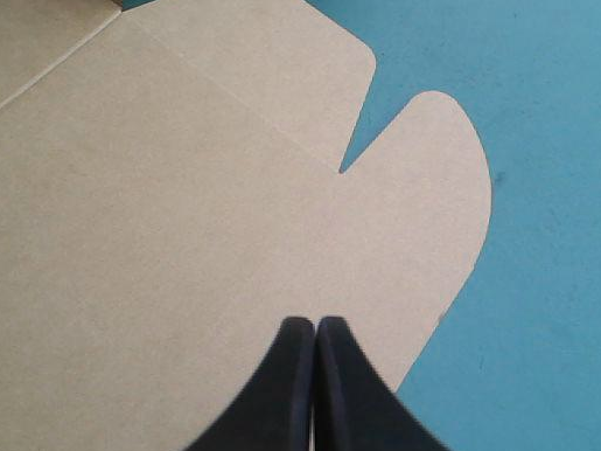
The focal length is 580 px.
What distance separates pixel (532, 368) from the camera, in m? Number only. 0.332
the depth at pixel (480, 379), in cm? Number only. 32.6
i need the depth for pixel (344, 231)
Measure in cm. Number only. 34.7
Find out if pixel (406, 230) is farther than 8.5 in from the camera Yes
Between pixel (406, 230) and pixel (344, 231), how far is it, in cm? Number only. 3.9
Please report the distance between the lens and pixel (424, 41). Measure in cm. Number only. 41.2
